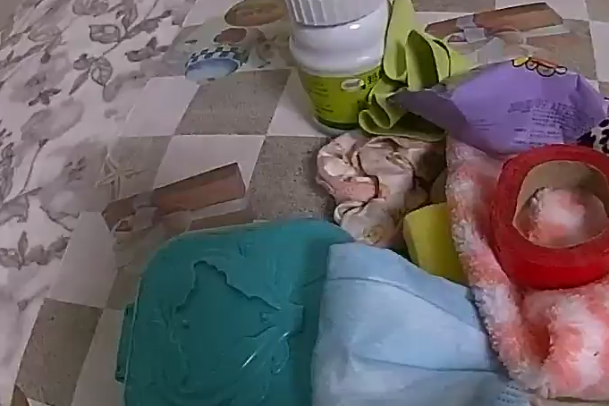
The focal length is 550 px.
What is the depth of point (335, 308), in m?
0.146
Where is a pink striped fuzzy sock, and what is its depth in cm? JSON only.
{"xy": [580, 326], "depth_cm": 14.8}
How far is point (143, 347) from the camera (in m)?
0.166
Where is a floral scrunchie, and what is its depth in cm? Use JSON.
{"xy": [375, 189], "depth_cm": 25.9}
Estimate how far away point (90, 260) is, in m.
0.297
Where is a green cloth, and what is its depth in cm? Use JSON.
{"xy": [416, 58], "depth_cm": 24.9}
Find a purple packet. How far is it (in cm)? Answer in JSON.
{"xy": [517, 106], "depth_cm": 21.2}
